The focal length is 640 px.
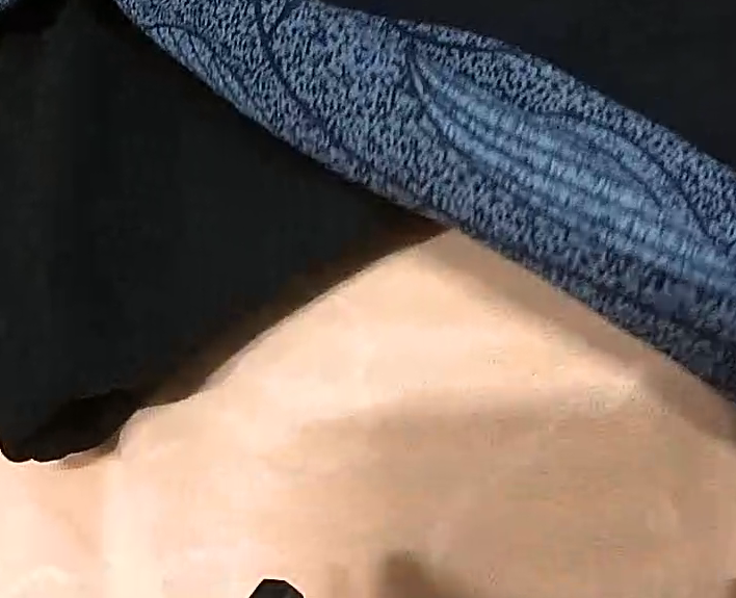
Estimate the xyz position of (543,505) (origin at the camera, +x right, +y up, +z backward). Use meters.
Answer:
(0.036, -0.044, -0.127)

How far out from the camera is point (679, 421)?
122mm

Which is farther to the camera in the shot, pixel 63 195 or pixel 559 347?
pixel 63 195

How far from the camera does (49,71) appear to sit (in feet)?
0.724

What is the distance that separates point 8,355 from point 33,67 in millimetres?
125

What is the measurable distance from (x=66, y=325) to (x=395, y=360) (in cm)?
9.8

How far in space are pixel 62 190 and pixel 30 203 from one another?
1.6 cm

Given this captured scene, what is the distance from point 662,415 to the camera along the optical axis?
0.406ft

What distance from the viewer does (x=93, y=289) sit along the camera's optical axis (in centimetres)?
17.4

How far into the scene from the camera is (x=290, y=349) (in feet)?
0.509

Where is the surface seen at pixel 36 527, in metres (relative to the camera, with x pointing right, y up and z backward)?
(-0.109, -0.064, -0.175)

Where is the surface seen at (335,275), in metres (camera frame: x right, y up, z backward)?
(-0.008, 0.006, -0.158)

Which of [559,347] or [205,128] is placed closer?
[559,347]

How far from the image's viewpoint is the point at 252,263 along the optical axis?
0.160 metres

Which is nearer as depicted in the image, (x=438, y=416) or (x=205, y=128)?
(x=438, y=416)

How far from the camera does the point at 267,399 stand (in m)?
0.154

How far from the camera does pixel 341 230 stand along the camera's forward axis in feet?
0.507

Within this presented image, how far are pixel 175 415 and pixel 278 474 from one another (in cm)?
3.5

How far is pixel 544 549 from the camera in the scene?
124mm

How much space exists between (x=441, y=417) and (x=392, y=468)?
0.052ft

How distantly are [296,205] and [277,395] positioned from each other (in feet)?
0.154
